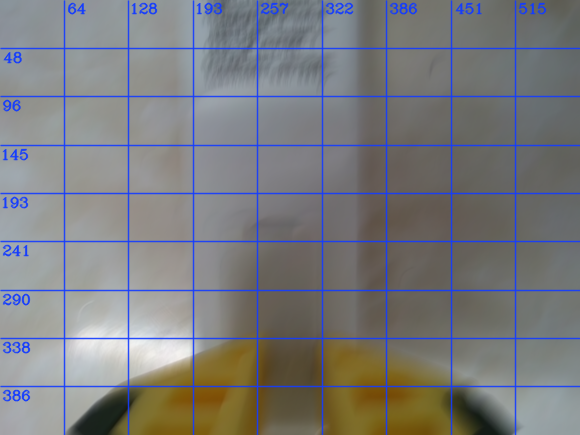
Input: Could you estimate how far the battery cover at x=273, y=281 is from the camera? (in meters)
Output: 0.093 m.
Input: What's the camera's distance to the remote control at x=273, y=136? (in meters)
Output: 0.092 m.
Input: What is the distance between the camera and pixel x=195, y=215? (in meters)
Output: 0.098 m.
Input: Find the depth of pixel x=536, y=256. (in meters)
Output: 0.112 m.
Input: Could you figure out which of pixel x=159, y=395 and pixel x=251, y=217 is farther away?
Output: Pixel x=251, y=217.
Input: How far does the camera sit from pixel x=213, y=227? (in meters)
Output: 0.095 m.
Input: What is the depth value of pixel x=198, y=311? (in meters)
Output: 0.099 m.
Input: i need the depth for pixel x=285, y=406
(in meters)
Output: 0.099 m.
